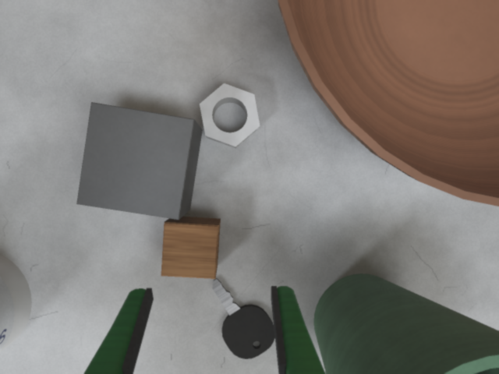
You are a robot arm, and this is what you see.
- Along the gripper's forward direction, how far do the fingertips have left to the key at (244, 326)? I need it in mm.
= 40
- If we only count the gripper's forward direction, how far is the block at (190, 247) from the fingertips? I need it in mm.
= 40
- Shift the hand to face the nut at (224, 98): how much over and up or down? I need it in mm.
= right by 3 and up by 44
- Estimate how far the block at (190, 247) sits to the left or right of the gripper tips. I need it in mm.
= left by 12
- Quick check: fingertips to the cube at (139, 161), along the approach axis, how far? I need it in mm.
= 41
